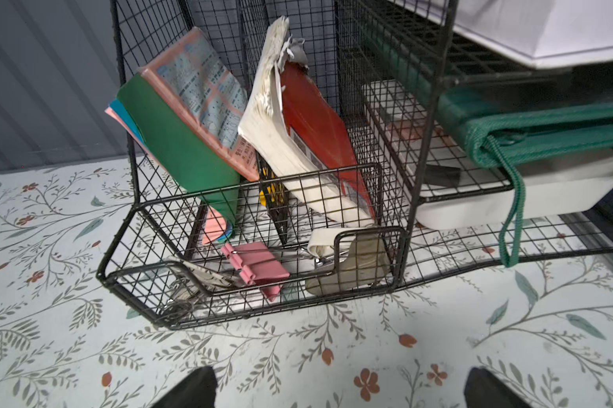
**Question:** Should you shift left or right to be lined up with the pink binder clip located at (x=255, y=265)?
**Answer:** Left.

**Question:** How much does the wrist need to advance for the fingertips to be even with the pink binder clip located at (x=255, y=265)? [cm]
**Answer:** Around 10.9 cm.

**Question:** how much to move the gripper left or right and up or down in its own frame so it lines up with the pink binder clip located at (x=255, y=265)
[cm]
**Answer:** 7.0 cm left, then 2.6 cm down.

